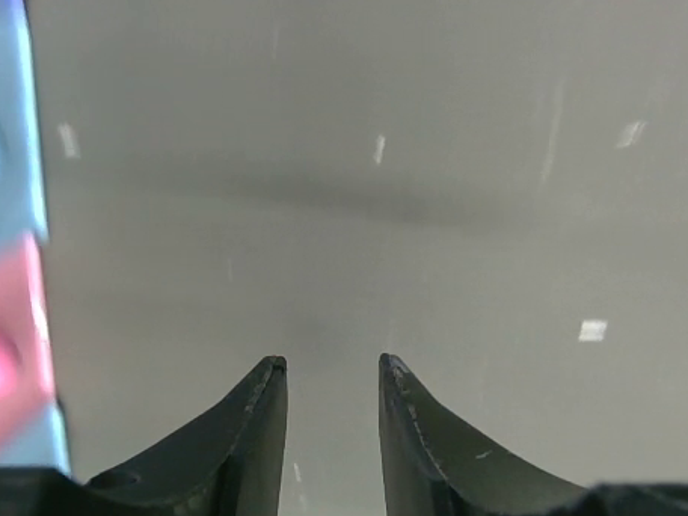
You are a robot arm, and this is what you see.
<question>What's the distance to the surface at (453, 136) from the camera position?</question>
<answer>about 0.180 metres</answer>
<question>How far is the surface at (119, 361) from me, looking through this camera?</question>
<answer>about 0.226 metres</answer>
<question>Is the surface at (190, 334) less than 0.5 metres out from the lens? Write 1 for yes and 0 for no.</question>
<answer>1</answer>
